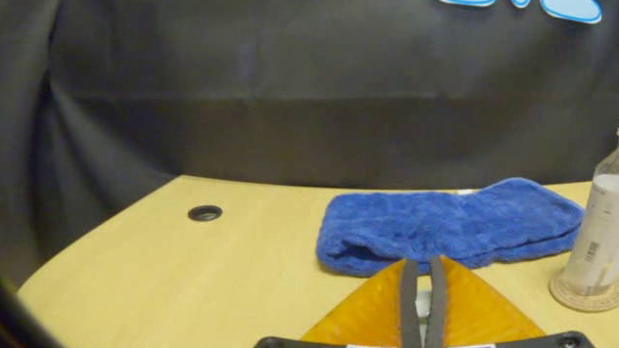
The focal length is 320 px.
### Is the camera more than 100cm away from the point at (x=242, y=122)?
No.

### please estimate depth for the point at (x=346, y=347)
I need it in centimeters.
Roughly 7.9cm.

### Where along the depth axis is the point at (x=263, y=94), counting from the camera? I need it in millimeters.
Roughly 537mm.

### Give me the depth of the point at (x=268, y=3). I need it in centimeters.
Roughly 47.5cm.

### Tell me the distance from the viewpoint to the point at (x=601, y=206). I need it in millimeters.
Roughly 180mm.

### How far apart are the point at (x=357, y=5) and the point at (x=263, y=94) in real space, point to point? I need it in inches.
Roughly 9.4in.

